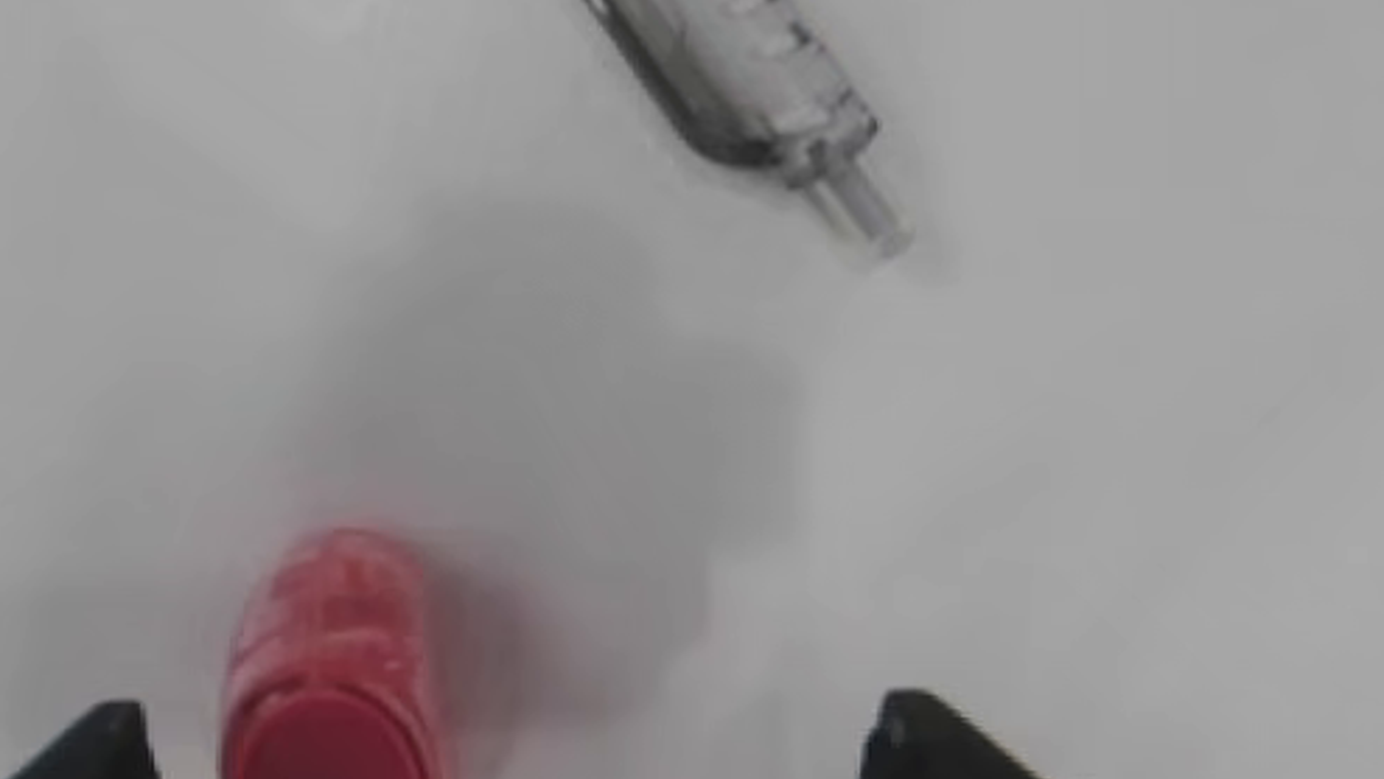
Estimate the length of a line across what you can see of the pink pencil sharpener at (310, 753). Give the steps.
True size ≈ 2.0 cm
Opposite edges: (220, 767), (447, 734)
Size in pixels = √((447 - 220)² + (767 - 734)²) = 229 px
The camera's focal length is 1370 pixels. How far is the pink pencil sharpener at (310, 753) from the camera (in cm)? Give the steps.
Distance from the camera = focal length × true size / size in pixels = 1370 × 2.0 / 229 = 12.0 cm
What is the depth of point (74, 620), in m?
0.149
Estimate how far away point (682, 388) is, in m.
0.147
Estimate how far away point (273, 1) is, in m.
0.136
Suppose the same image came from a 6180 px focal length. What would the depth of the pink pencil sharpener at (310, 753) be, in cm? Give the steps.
Distance from the camera = focal length × true size / size in pixels = 6180 × 2.0 / 229 = 54.0 cm
